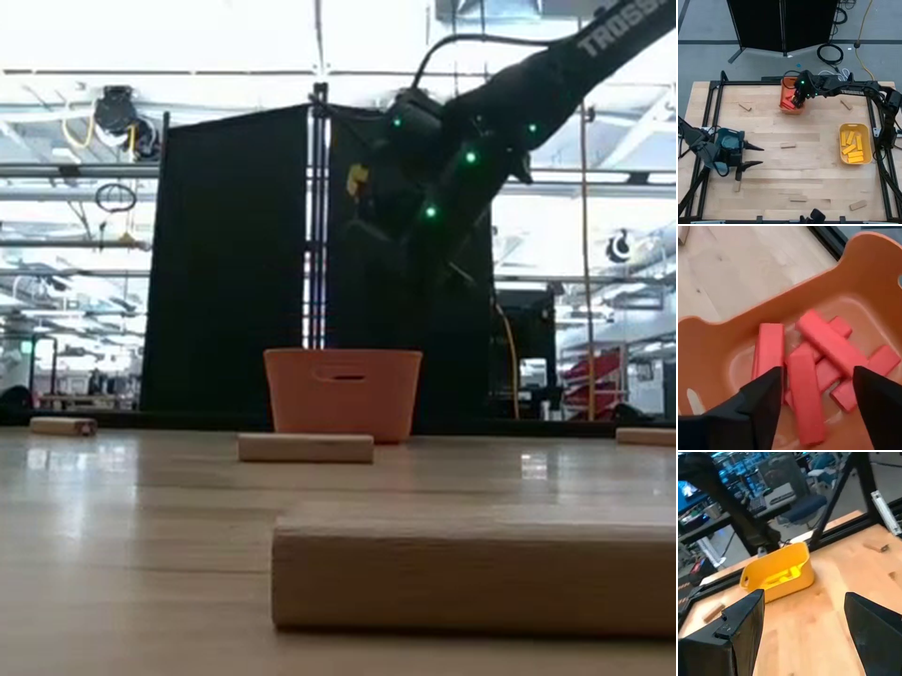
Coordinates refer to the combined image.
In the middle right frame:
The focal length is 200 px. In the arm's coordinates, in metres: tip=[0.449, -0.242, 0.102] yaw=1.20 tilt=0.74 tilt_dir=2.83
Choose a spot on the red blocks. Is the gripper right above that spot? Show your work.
Red blocks: pixel (812, 360)
Where the gripper would land: (816, 390)
Gap right in the picture ≈ -0.003 m
Gap up in the picture ≈ 0.026 m
Picture right, in the arm's axes = (cos(yaw), sin(yaw)) = (cos(1.20), sin(1.20)) = (0.362, 0.932)
Picture up, in the arm's axes = (-sin(yaw), cos(yaw)) = (-0.932, 0.362)
Move = gap right × picture right + gap up × picture up = -0.003 × (0.362, 0.932) + 0.026 × (-0.932, 0.362) = (-0.025, 0.007) m
New position = tip + move = (0.449, -0.242) + (-0.025, 0.007) = (0.424, -0.235) m
Length of the move = √((-0.025)² + 0.007²) = 0.026 m
Lined up (within 0.02 m)? 0.026 ≥ 0.02, so no
